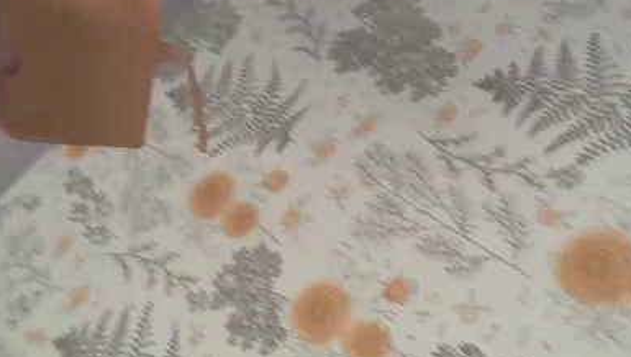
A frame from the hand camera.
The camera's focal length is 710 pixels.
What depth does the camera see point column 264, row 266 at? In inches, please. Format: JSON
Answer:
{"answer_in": 19.5}
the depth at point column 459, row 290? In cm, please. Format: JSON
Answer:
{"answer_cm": 42.3}
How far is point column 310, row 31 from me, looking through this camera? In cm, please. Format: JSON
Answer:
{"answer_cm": 60.0}
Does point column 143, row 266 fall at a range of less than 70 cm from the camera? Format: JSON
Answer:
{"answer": true}
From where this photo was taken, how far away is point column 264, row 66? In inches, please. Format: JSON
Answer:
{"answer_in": 23.7}
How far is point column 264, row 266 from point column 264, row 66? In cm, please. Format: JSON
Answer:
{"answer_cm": 19.0}
